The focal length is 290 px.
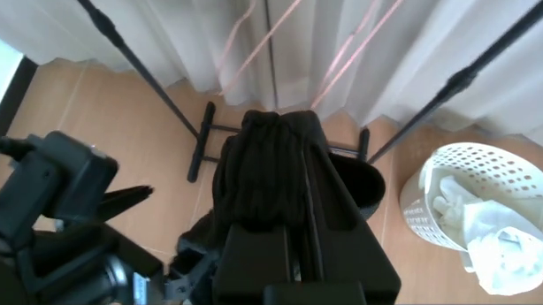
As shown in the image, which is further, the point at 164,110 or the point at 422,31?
the point at 164,110

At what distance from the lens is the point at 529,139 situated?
1.31m

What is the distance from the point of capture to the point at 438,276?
1.19m

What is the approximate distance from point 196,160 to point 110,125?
1.714ft

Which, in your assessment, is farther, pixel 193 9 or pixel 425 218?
pixel 425 218

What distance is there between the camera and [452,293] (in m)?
1.17

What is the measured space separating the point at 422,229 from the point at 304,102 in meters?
0.72

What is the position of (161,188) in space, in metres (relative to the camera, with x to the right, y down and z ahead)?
(-0.520, 0.171, 1.353)

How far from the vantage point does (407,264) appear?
1.20m

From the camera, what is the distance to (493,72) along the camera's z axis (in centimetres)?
90.1

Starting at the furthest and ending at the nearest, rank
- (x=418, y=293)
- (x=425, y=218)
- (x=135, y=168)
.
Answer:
(x=135, y=168) → (x=418, y=293) → (x=425, y=218)

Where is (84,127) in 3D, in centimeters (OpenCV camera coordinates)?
(-97.2, -12.9, 147.3)

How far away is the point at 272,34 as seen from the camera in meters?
0.85

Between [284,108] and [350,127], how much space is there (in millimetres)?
333

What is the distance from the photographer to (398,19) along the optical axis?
0.75 m

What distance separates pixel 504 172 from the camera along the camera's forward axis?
1.06m

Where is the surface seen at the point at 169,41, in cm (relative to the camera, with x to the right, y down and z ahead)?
(-36.2, -39.6, 101.5)

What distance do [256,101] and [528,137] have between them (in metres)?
1.23

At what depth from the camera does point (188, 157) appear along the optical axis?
4.572ft

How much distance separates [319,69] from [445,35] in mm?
393

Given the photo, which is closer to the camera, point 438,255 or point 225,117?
point 438,255

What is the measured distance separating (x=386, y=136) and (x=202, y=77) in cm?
88.6

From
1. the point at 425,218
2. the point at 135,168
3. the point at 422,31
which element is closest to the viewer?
the point at 422,31
